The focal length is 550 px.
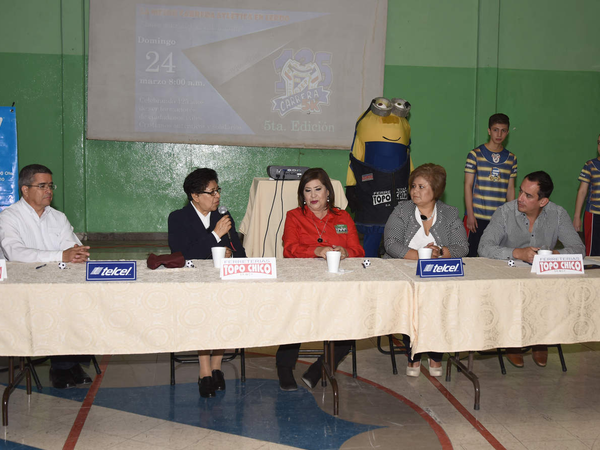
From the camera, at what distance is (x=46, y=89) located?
6.09 meters

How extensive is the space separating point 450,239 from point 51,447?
7.47 feet

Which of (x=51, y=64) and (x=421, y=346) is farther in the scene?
(x=51, y=64)

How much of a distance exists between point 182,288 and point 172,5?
15.7ft

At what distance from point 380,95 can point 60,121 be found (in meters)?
3.63

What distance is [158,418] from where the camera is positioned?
8.38 ft

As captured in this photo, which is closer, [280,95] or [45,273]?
[45,273]

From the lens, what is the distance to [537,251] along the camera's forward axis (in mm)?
2710

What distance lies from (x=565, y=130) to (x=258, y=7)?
12.9ft

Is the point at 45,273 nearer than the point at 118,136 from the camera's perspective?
Yes

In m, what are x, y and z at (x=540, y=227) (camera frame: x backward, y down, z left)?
(-3.15, 0.01, -1.37)

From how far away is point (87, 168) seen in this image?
6239mm

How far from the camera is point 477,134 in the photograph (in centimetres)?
665

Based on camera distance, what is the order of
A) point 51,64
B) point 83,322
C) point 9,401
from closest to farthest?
point 83,322 → point 9,401 → point 51,64

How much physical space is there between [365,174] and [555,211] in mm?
1542

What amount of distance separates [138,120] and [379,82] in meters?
2.78

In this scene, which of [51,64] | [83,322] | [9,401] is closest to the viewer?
[83,322]

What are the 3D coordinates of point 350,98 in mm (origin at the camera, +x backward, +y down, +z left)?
(-6427, -1468, -591)

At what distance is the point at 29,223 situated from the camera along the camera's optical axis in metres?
2.95

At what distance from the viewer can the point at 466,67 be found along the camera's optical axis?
6.57 metres

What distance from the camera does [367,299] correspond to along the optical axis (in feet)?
7.45

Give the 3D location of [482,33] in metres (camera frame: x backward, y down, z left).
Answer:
(-6.49, -2.26, -2.14)

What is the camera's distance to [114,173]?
6.28 meters
